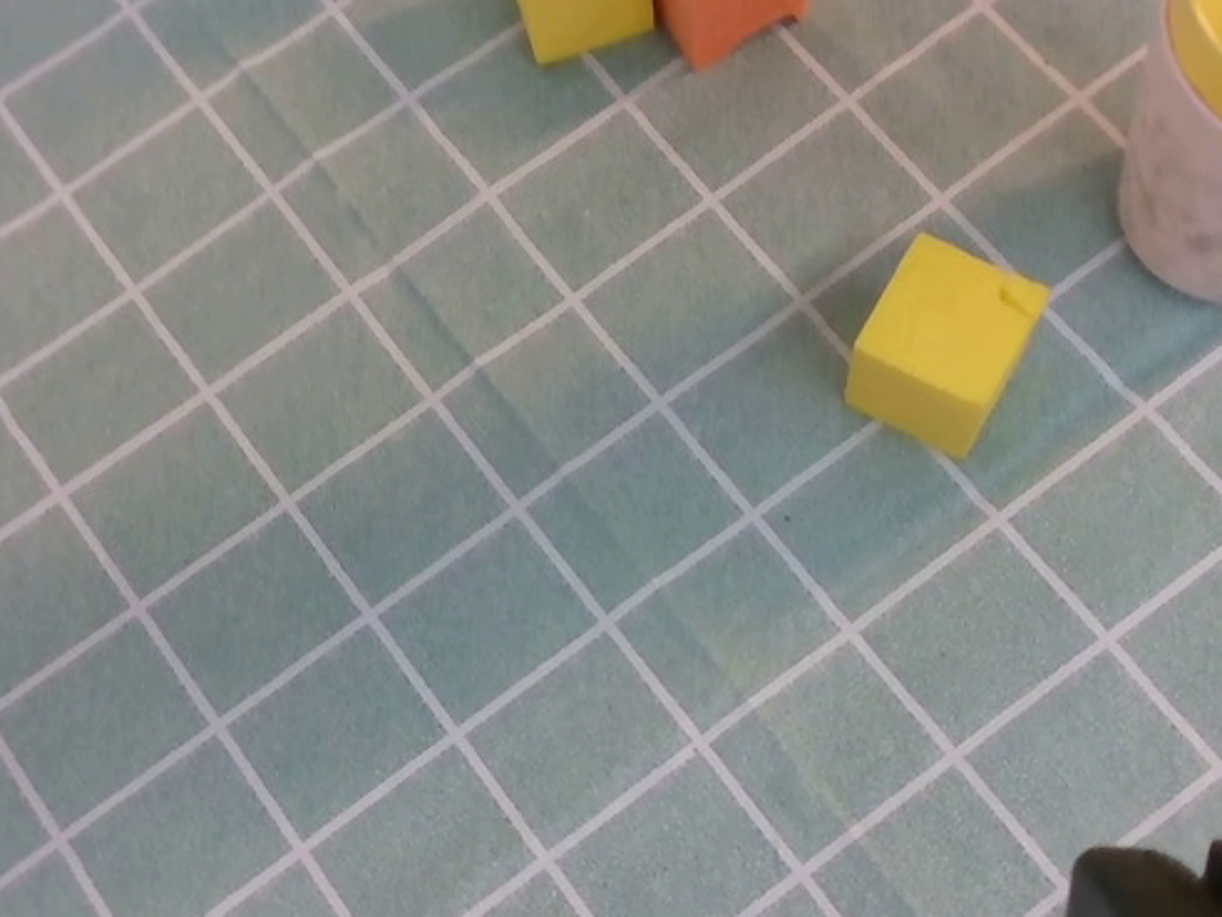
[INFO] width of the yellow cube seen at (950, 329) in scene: 36 mm
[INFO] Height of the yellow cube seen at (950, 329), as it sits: 36 mm
